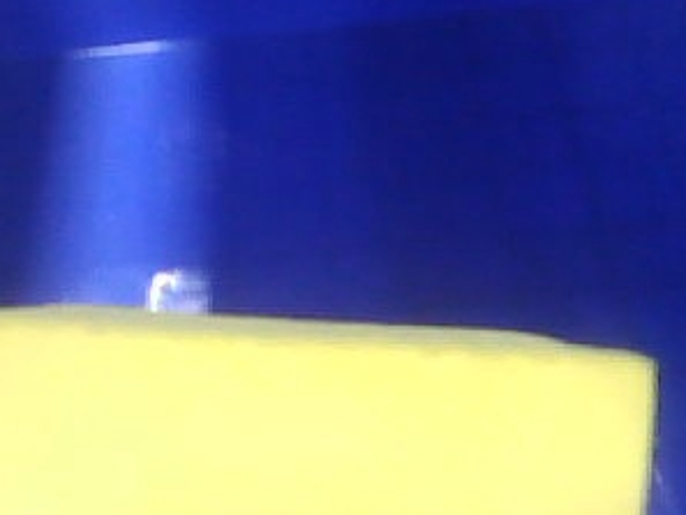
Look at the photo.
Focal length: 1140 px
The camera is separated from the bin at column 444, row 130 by eighteen inches.
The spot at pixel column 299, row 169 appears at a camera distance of seventeen inches.
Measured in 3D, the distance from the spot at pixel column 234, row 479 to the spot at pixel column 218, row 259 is thirteen inches.
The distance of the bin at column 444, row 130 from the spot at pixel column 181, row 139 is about four inches.
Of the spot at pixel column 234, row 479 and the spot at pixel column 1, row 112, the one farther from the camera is the spot at pixel column 1, row 112.
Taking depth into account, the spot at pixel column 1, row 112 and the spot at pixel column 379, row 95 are six inches apart.
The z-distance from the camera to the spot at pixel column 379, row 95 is eighteen inches.
